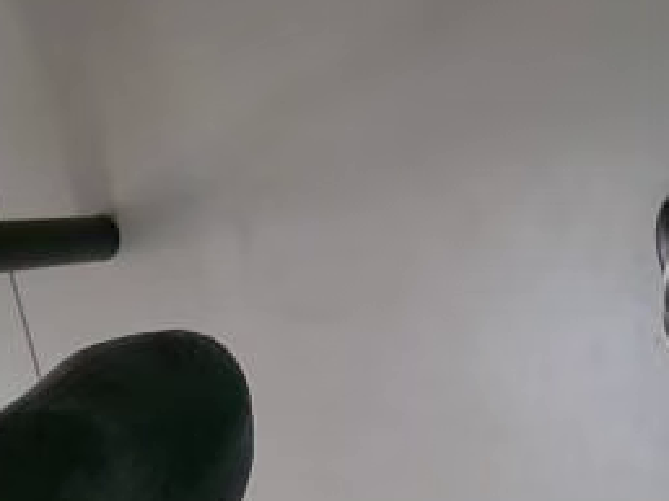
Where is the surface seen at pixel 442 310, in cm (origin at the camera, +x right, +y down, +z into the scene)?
(6.5, 3.6, 62.7)

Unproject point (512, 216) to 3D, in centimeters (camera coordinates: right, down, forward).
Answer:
(10.3, -2.0, 60.3)

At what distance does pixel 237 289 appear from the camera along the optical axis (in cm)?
66.8

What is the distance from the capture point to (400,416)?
2.110 ft

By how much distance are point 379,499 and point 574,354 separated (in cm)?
15.6

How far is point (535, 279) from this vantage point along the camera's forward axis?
0.602 meters

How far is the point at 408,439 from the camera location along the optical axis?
0.642m

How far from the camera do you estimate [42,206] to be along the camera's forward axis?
0.707 m

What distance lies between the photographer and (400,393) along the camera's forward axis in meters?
0.642

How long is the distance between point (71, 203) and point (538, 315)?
0.309 m

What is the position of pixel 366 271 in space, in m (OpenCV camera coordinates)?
(0.021, 0.013, 0.640)

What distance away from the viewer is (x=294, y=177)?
648 millimetres

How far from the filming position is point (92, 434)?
0.078 metres

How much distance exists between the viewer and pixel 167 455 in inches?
3.36
